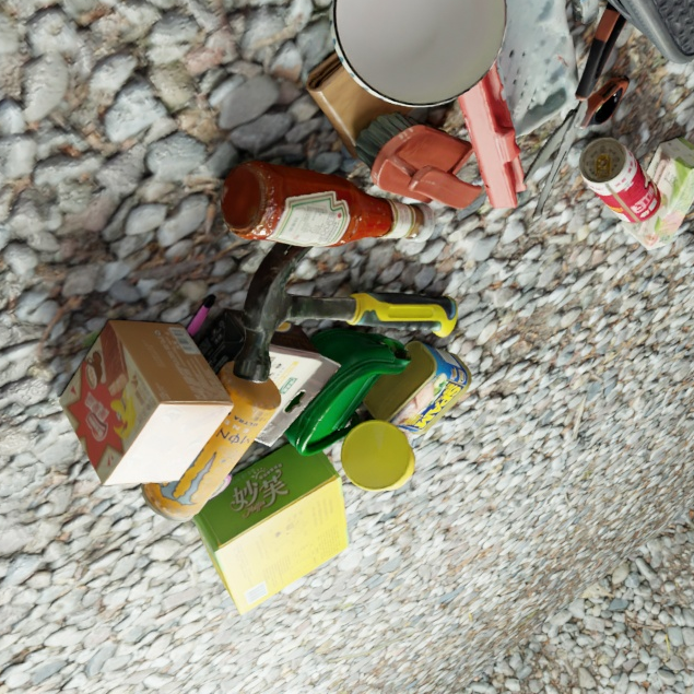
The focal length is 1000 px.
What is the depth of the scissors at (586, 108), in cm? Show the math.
Edges: (612, 6), (531, 227)
Physical size parallel to the image plane ~ 20.6 cm
Size in pixels = sqrt((612 - 531)**2 + (227 - 6)**2) = 235 px
Distance from the camera = focal length * physical size / size in pixels = 1000 * 20.6 / 235 = 87.7 cm
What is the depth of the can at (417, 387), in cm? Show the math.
Edges: (449, 352), (391, 423)
Physical size parallel to the image plane ~ 10.3 cm
Size in pixels = sqrt((449 - 391)**2 + (423 - 352)**2) = 92 px
Distance from the camera = focal length * physical size / size in pixels = 1000 * 10.3 / 92 = 112.0 cm
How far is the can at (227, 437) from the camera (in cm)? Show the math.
Edges: (269, 379), (175, 521)
Physical size parallel to the image plane ~ 14.5 cm
Size in pixels = sqrt((269 - 175)**2 + (521 - 379)**2) = 170 px
Distance from the camera = focal length * physical size / size in pixels = 1000 * 14.5 / 170 = 85.3 cm
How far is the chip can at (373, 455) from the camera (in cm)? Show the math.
Edges: (340, 456), (414, 456)
Physical size parallel to the image plane ~ 8.2 cm
Size in pixels = 414 - 340 = 74 px
Distance from the camera = focal length * physical size / size in pixels = 1000 * 8.2 / 74 = 110.8 cm
